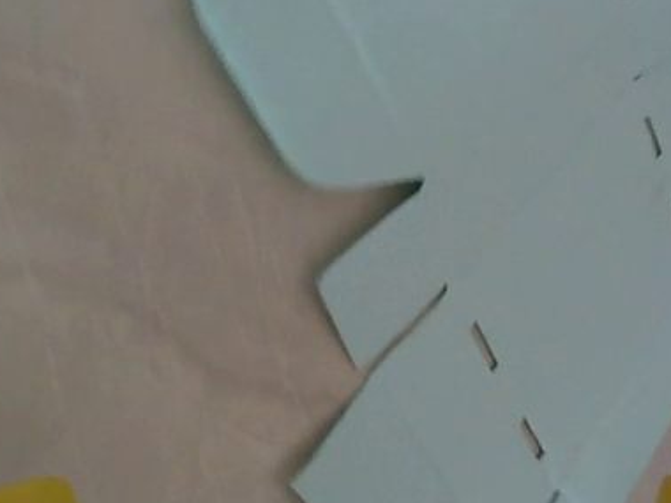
**Question:** Could you estimate how far point <664, 219> is from the camera?
**Answer:** 32.0 cm

**Question:** Roughly how much farther back than point <399, 255> is point <521, 364>?
**Answer:** 3.7 cm

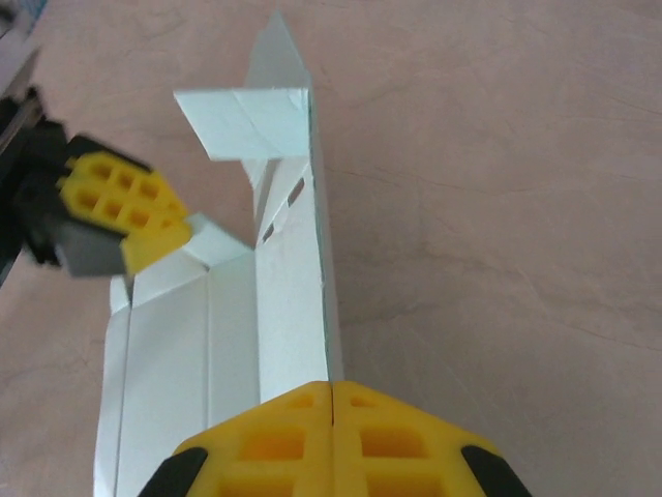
**Question:** Could you estimate how far point <537, 405> is from the camera?
**Answer:** 18.7 cm

**Question:** Roughly how much farther back than point <491, 392> is point <216, 261>?
**Answer:** 7.3 cm

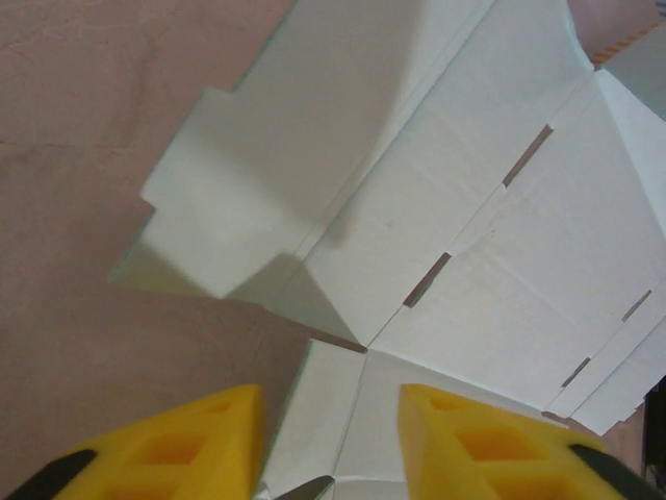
**Question:** Could you estimate how far point <70, 107> is from the camera?
**Answer:** 11.9 cm

**Question:** Roughly how much farther back than point <173, 422> is point <56, 155>?
**Answer:** 4.3 cm

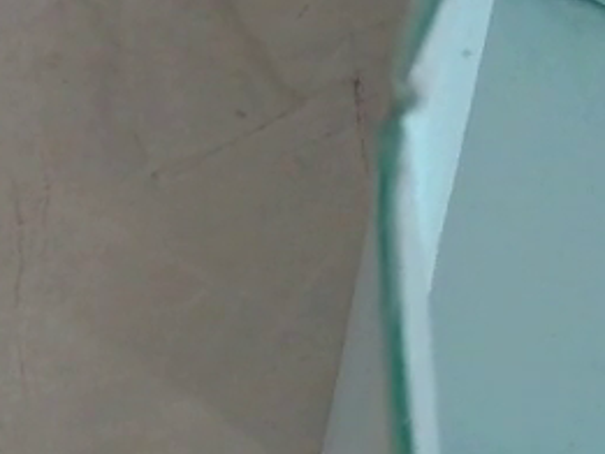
**Question:** Could you estimate how far point <552, 121> is from the camera?
**Answer:** 24.3 cm

